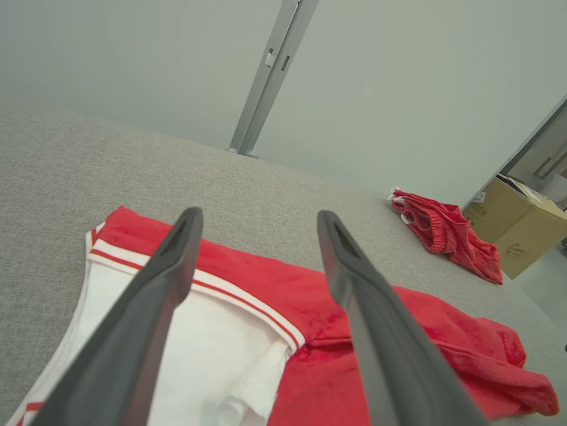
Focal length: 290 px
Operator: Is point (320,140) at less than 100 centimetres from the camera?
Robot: yes
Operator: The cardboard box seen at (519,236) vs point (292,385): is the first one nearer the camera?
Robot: no
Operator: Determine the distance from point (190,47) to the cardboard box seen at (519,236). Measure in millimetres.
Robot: About 1102 millimetres apart.
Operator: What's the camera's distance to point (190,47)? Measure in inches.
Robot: Depth: 21.1 inches.
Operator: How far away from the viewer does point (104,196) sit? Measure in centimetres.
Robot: Its depth is about 22.4 centimetres.
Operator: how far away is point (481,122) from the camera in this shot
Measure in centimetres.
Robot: 87.7 centimetres, roughly.
